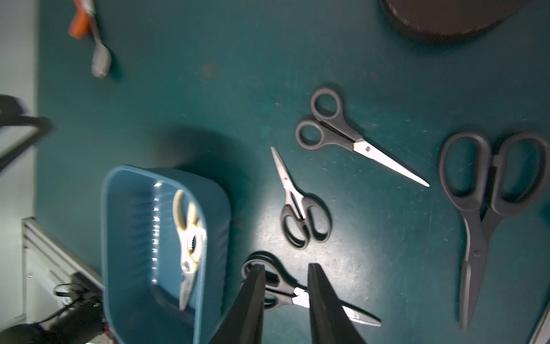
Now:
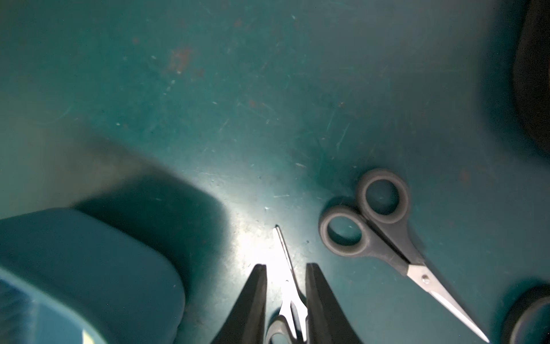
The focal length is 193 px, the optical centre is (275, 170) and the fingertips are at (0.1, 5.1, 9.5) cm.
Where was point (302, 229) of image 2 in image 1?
[287, 143]
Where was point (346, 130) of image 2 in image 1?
[297, 73]
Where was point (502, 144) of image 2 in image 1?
[394, 45]
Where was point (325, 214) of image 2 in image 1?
[296, 127]
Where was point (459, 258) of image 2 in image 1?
[389, 130]
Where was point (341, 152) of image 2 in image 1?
[298, 88]
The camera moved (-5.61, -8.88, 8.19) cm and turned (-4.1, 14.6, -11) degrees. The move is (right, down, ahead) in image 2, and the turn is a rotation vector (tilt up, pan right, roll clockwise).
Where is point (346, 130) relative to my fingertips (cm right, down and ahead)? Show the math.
Same point in image 1: (297, 73)
Lens distortion: small
Without the rotation = (297, 73) rotated by (4.1, -14.6, 11) degrees = (268, 58)
Disparity in x = 268 - 346 = -78 px
Pixels from centre = 268 - 275 = -7 px
Depth = (focal length * move right - pixels from centre * move ahead) / disparity = (193 * (-5.61) - (-7) * 8.19) / (-78) = (-1082.73 - (-57.33)) / (-78) = -1025.4 / (-78) = 13.1 cm
Right of the camera ≈ 4.8 cm
Down from the camera ≈ -2.5 cm
From the fingertips = (right, down, depth) - fingertips = (4.8, -2.5, 13.1) - (0.1, 5.1, 9.5) = (4.7, -7.6, 3.6) cm
Between the fingers? no
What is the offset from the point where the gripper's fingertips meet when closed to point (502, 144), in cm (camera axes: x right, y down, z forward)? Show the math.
Same point in image 1: (394, 45)
Lens distortion: small
Without the rotation = (394, 45) rotated by (4.1, -14.6, 11) degrees = (358, 61)
Disparity in x = 358 - 502 = -144 px
Pixels from centre = 358 - 275 = 83 px
Depth = (focal length * move right - pixels from centre * move ahead) / disparity = (193 * (-5.61) - 83 * 8.19) / (-144) = (-1082.73 - 679.77) / (-144) = -1762.5 / (-144) = 12.2 cm
Right of the camera ≈ 14.4 cm
Down from the camera ≈ -1.5 cm
From the fingertips = (right, down, depth) - fingertips = (14.4, -1.5, 12.2) - (0.1, 5.1, 9.5) = (14.3, -6.6, 2.7) cm
Between the fingers? no
